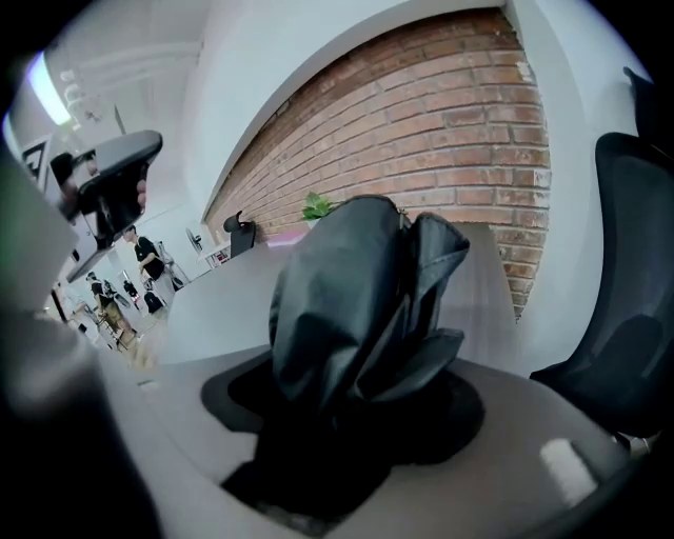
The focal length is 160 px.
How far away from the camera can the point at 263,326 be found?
267 mm

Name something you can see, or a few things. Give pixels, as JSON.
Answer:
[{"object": "umbrella", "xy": [358, 306]}]

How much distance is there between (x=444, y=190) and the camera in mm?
412

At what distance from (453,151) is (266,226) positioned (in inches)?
51.00

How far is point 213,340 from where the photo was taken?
0.843 ft

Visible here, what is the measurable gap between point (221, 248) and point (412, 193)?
81.79 inches

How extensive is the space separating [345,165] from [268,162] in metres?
0.590

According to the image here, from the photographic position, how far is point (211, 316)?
0.344m

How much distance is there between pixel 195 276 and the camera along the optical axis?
10.651 ft

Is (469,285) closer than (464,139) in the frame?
Yes

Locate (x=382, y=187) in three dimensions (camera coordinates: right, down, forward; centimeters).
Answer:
(16.1, -28.7, 53.7)

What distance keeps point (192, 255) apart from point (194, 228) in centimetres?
82.1

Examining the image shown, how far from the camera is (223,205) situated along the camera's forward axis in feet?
5.737

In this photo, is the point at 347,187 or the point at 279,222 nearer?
the point at 347,187

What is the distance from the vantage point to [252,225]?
4.123 feet

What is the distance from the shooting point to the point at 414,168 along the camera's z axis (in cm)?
43.6

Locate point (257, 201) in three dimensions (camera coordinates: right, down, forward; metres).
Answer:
(-0.657, -0.518, 1.141)

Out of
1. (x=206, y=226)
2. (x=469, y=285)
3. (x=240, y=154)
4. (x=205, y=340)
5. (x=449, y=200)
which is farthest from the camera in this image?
(x=206, y=226)
